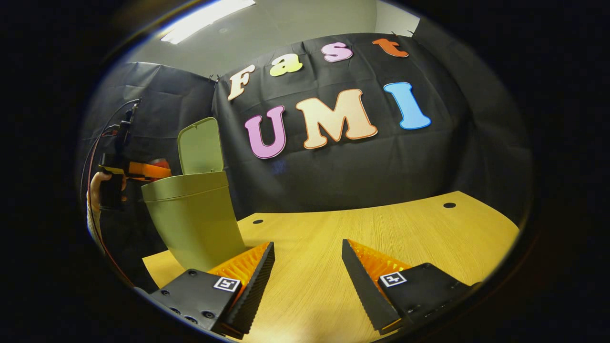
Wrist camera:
> Depth reading at pixel x=316, y=237 in inches? Round it. Leave out the unit.
19
> Find the distance between pixel x=286, y=276 and the camera. I need it in inches. Round it. Leave out the unit.
12
> For this image, determine the depth of pixel x=289, y=254. I need it in inches. Round it. Leave out the unit.
16
> What depth would a depth sensor at the camera report for pixel x=179, y=236 in inches? Round it. Leave out the unit.
9
> What's the range from the camera to pixel x=366, y=141 in inches? Round it. Leave out the unit.
25
> Estimate how far pixel x=366, y=141 lies from pixel x=219, y=234 in the physical scene. I need it in inches. Round it. Leave out the unit.
27
